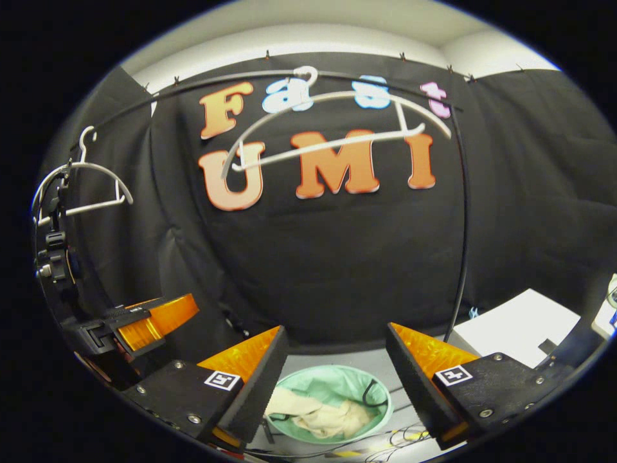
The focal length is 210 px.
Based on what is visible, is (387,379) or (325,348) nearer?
(387,379)

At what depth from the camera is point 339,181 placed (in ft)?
2.60

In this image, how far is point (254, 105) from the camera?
29.67 inches

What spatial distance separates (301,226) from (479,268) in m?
1.09

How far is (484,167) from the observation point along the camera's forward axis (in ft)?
2.62

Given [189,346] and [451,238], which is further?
[451,238]

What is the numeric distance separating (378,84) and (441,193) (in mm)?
736

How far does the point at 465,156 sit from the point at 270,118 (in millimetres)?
771

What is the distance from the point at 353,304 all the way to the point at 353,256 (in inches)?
10.72

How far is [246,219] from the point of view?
846 mm

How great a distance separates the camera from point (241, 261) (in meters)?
0.87

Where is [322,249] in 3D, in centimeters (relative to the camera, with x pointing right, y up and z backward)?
(5.7, -8.3, -84.6)

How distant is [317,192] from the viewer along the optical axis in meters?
0.80

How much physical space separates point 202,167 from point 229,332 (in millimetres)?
935

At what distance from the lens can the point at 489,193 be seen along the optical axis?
825 millimetres

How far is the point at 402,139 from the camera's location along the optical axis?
0.77 meters

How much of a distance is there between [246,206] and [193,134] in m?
0.51

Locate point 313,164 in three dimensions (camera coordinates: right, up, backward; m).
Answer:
(0.017, 0.300, -0.777)

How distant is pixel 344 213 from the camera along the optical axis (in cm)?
82.5

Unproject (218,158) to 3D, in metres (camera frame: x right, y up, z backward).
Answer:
(-0.402, 0.361, -0.791)
